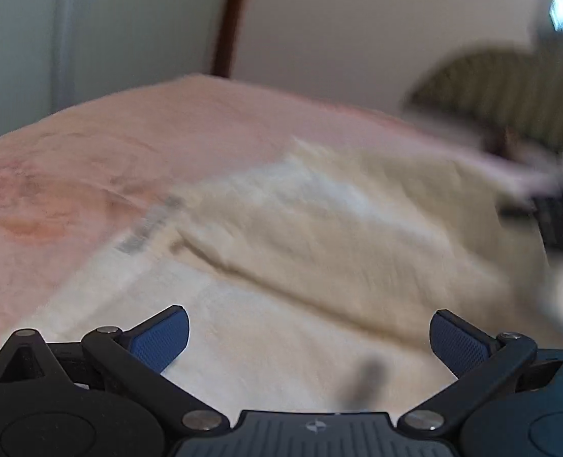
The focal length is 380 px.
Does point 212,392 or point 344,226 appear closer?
point 212,392

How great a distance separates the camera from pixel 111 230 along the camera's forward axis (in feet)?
0.78

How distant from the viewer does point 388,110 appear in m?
1.35

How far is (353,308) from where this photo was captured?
0.21 m

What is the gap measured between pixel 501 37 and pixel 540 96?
10.37 inches

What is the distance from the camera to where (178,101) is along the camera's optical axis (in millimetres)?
487

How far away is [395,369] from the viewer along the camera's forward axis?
0.625 feet

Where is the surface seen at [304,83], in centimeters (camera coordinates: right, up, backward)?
(8.2, 57.2, -142.1)

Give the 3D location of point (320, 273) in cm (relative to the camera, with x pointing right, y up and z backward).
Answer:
(2.3, -2.8, -22.9)

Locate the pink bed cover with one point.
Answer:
[40,186]

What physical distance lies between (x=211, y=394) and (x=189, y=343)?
0.099ft

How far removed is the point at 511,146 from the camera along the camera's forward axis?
108.7 cm

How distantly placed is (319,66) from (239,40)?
1.164ft

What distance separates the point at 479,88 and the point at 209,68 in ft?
3.44

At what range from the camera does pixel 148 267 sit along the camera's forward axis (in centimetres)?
21.6

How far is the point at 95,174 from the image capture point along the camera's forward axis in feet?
0.94

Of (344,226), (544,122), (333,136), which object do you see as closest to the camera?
(344,226)

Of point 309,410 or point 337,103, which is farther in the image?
point 337,103
